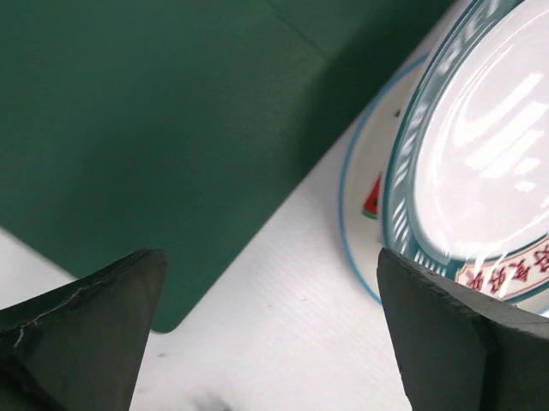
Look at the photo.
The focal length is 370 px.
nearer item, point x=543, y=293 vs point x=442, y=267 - point x=442, y=267
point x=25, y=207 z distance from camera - 24 centimeters
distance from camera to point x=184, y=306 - 27 centimeters
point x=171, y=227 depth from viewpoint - 25 centimeters
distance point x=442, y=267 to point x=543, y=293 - 11 centimeters
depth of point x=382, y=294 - 14 centimeters
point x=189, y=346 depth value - 28 centimeters
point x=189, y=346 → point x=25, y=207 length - 15 centimeters
